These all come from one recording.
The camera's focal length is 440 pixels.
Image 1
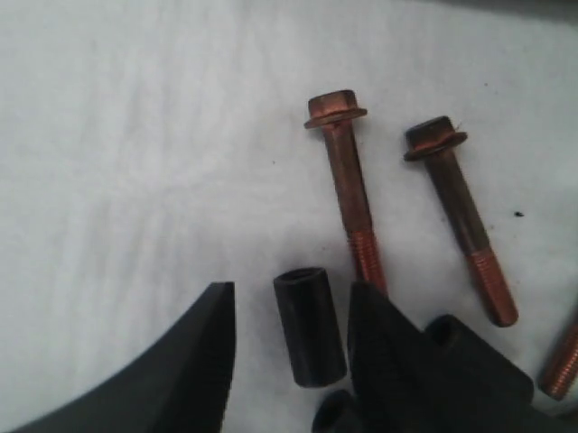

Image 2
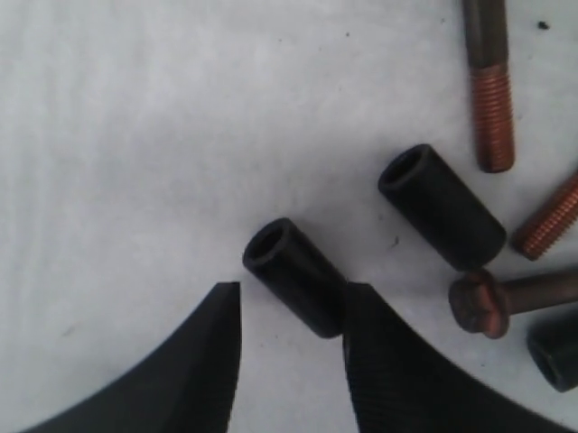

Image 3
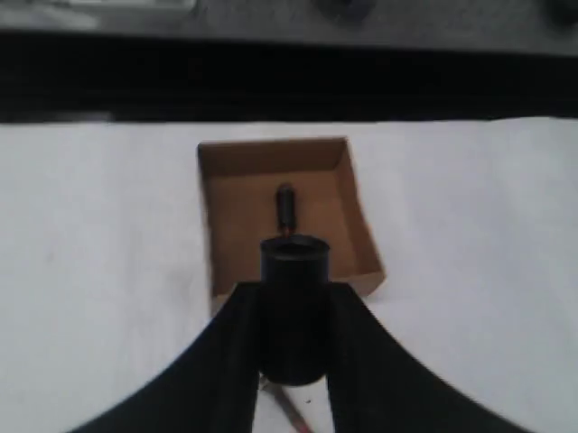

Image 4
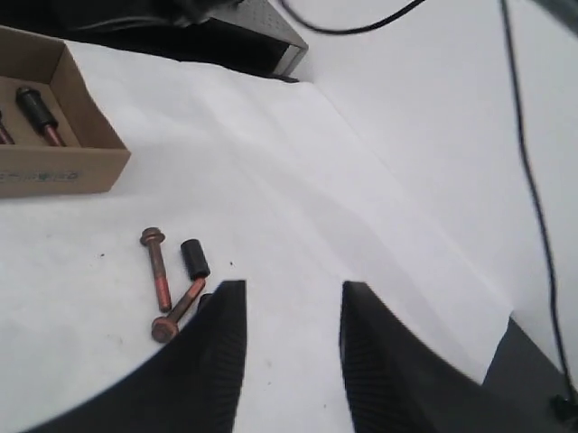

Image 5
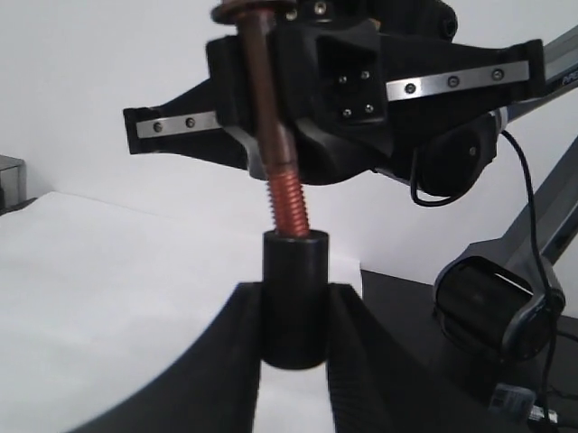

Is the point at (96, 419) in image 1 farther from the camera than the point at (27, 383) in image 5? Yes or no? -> no
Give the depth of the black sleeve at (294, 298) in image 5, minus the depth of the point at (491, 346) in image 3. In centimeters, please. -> -31.2
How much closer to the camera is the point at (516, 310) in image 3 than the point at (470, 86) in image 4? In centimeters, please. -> 29.3
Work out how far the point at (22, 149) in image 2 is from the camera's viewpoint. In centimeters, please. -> 13.7
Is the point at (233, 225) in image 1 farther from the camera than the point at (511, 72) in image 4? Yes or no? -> no
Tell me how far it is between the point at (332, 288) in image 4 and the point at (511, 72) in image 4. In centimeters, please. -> 46.7
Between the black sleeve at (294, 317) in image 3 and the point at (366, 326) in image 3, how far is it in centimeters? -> 1.8
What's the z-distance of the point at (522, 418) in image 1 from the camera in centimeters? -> 6.2
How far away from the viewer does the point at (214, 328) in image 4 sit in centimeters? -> 9.0
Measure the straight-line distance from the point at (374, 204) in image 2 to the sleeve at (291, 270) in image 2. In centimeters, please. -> 3.6
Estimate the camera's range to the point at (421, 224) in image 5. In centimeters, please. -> 74.6
